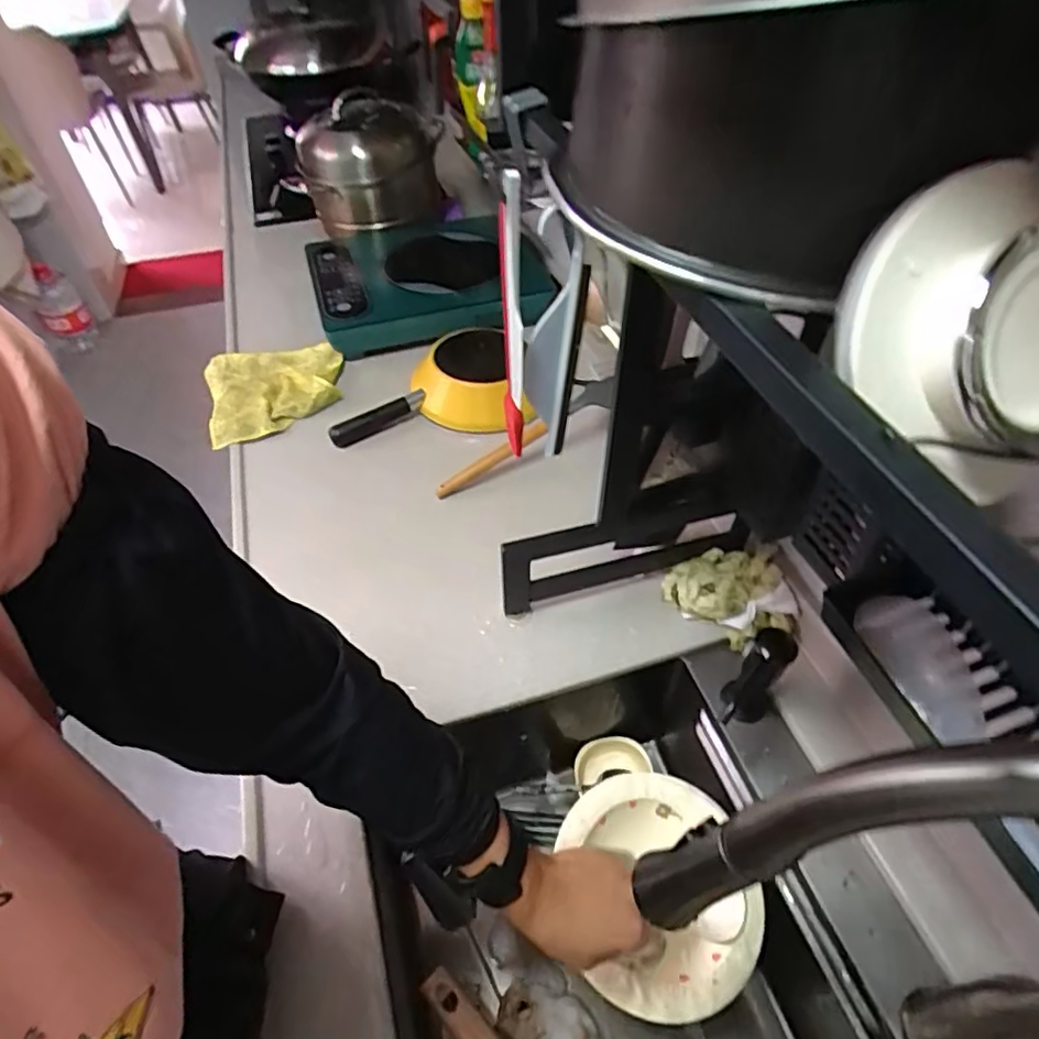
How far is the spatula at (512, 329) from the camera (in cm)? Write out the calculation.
Edge pixels: (508, 168), (515, 456)
Physical size ≈ 19.4 cm
Size in the image = √((515 − 508)² + (456 − 168)²) = 288 px
Focal length ≈ 640 px
Distance from the camera = focal length × physical size ÷ size in the image = 640 × 19.4 ÷ 288 = 43.1 cm
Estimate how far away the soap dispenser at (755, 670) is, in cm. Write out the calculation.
Edge pixels: (783, 630), (724, 725)
Physical size ≈ 10.8 cm
Size in the image = √((783 − 724)² + (725 − 630)²) = 112 px
Distance from the camera = focal length × physical size ÷ size in the image = 640 × 10.8 ÷ 112 = 61.7 cm
